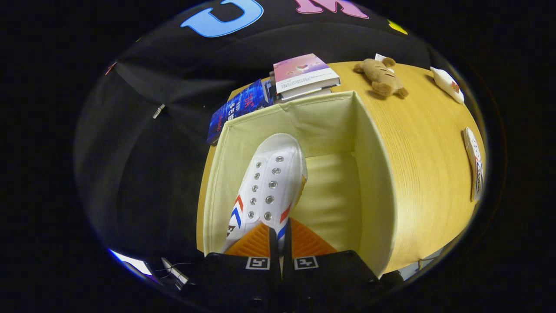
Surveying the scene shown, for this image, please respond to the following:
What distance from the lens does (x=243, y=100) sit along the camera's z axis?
41.9 centimetres

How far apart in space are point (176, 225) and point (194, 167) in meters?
0.44

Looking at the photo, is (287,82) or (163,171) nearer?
(287,82)

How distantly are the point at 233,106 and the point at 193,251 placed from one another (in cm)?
96.4

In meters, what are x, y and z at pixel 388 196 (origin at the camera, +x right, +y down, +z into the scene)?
(0.093, 0.034, 0.095)

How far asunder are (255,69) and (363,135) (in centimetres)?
67.6

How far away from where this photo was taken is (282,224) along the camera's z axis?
0.390 ft

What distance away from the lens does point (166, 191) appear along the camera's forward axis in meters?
0.59

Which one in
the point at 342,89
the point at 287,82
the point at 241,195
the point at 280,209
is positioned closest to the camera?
the point at 280,209

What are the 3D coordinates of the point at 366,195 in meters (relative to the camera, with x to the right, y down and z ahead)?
(0.131, 0.060, 0.187)

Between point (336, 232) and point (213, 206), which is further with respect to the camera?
point (336, 232)

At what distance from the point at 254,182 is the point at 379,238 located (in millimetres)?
158

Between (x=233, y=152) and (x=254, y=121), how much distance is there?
65 millimetres

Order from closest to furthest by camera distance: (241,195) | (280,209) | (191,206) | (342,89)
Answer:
(280,209)
(241,195)
(342,89)
(191,206)

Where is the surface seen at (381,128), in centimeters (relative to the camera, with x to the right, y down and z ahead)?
(23.3, -9.0, 26.8)

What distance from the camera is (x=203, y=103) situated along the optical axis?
74.9 centimetres

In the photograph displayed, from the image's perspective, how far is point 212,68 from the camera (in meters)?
0.52

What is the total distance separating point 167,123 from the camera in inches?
24.96

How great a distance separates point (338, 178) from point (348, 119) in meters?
0.14

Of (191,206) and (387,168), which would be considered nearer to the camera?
(387,168)

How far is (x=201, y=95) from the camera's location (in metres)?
0.69

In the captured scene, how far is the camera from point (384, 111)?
27.7 centimetres

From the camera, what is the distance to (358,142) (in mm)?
210
